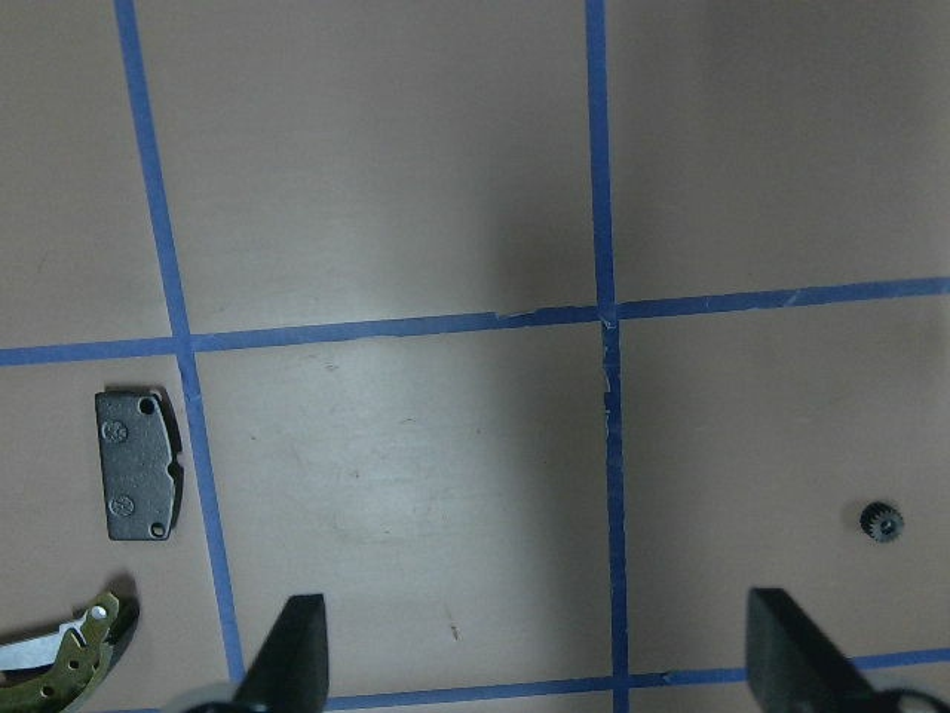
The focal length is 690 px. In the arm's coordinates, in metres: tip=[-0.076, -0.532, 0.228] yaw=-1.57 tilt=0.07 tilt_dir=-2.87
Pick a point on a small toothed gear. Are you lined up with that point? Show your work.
Small toothed gear: pixel (882, 523)
Going straight down, the gripper lands at: (495, 385)
Error right in the picture ≈ 0.231 m
Error up in the picture ≈ -0.088 m
Picture right, in the arm's axes = (cos(yaw), sin(yaw)) = (cos(-1.57), sin(-1.57)) = (0.001, -1.000)
Picture up, in the arm's axes = (-sin(yaw), cos(yaw)) = (1.000, 0.001)
Move = error right * picture right + error up * picture up = 0.231 * (0.001, -1.000) + (-0.088) * (1.000, 0.001) = (-0.088, -0.231) m
New position = tip + move = (-0.076, -0.532) + (-0.088, -0.231) = (-0.164, -0.763) m
Distance to move = sqrt((-0.088)^2 + (-0.231)^2) = 0.247 m
Lined up (within 0.02 m)? 0.247 >= 0.02, so no
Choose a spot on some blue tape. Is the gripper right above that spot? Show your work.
Blue tape: pixel (229, 637)
Going straight down, the gripper lands at: (495, 385)
Error right in the picture ≈ -0.167 m
Error up in the picture ≈ -0.159 m
Picture right, in the arm's axes = (cos(yaw), sin(yaw)) = (cos(-1.57), sin(-1.57)) = (0.001, -1.000)
Picture up, in the arm's axes = (-sin(yaw), cos(yaw)) = (1.000, 0.001)
Move = error right * picture right + error up * picture up = -0.167 * (0.001, -1.000) + (-0.159) * (1.000, 0.001) = (-0.159, 0.167) m
New position = tip + move = (-0.076, -0.532) + (-0.159, 0.167) = (-0.235, -0.365) m
Distance to move = sqrt((-0.159)^2 + 0.167^2) = 0.231 m
Lined up (within 0.02 m)? 0.231 >= 0.02, so no
